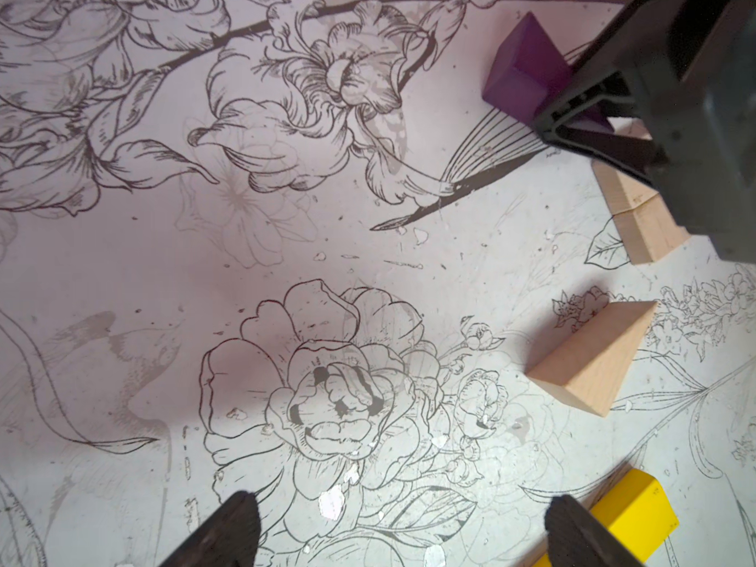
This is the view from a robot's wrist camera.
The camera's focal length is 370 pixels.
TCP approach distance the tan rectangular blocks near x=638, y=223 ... 13.0 cm.
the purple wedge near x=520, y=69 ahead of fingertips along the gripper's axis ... 12.7 cm.
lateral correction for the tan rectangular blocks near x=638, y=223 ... Right.
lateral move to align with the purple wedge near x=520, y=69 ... 5.0 cm to the right.
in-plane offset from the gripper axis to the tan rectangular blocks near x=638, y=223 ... 12.3 cm to the right; 3.7 cm up.
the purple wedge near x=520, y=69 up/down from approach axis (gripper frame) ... 10.2 cm up.
